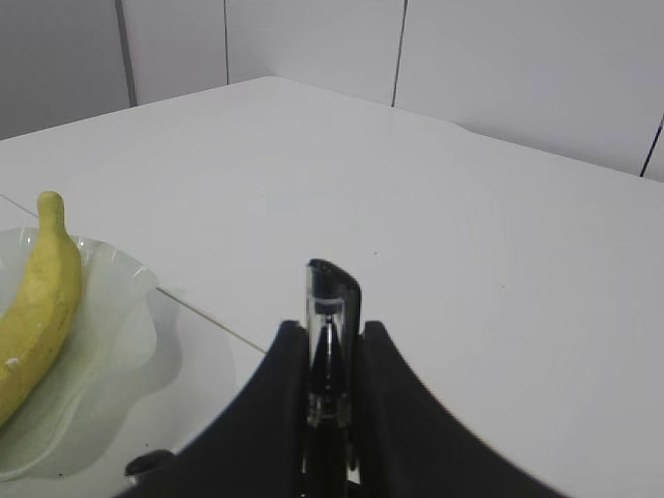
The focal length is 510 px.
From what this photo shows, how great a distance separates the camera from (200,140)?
2.438 feet

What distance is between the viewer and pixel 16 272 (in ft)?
1.229

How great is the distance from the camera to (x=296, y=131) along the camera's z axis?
803 mm

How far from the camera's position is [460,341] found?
0.393m

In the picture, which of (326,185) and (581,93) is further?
(581,93)

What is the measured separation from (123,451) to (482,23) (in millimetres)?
737

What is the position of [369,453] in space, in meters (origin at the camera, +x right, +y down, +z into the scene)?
(0.006, 0.038, 0.086)

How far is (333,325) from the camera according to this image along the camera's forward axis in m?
0.107

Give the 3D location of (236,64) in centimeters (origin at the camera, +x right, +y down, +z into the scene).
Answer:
(-22.3, -37.6, 116.6)

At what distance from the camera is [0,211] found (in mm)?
528

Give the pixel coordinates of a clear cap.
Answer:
[330,296]

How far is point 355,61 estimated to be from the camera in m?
0.946

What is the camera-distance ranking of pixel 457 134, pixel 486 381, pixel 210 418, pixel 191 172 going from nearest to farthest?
pixel 210 418
pixel 486 381
pixel 191 172
pixel 457 134

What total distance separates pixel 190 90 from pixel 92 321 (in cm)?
106.7

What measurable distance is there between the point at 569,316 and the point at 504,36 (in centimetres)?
49.7

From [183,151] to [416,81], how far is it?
1.381ft

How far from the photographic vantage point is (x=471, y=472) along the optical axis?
63mm

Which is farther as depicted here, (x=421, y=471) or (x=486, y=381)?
(x=486, y=381)
